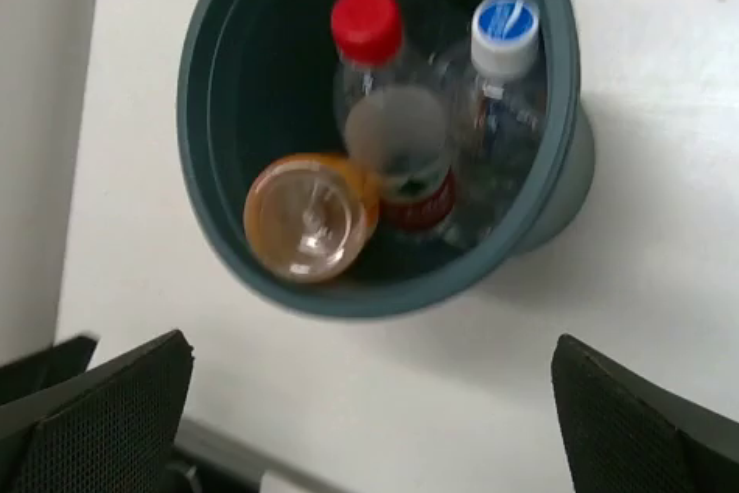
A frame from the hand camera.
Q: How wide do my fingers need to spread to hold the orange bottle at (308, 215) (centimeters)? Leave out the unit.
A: 7
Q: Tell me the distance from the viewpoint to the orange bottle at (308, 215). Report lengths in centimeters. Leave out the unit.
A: 31
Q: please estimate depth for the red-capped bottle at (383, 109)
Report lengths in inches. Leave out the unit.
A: 12
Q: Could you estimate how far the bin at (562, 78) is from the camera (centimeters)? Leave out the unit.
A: 25
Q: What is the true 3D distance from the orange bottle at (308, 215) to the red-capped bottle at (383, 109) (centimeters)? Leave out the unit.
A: 6
